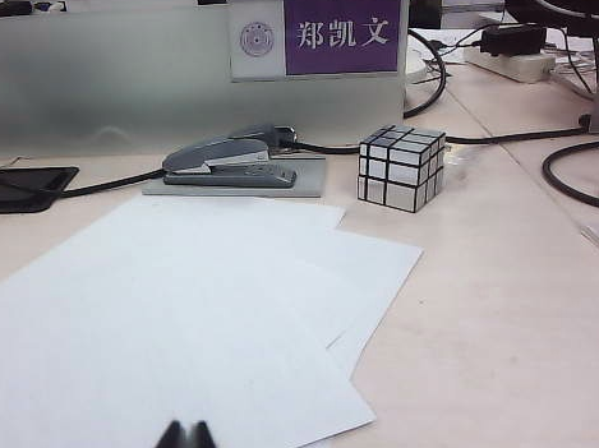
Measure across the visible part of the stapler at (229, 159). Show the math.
Actual size: about 5.2 cm
Opposite edges: (229, 134), (229, 185)
Apparent size = 185 - 134 = 51 px
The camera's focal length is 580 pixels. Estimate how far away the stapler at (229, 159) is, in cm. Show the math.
Depth = focal length * actual size / apparent size = 580 * 5.2 / 51 = 59.1 cm
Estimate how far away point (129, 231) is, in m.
0.520
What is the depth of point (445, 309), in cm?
38.8
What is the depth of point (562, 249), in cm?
44.5
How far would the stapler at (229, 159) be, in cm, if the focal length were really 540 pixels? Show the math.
Depth = focal length * actual size / apparent size = 540 * 5.2 / 51 = 55.1 cm
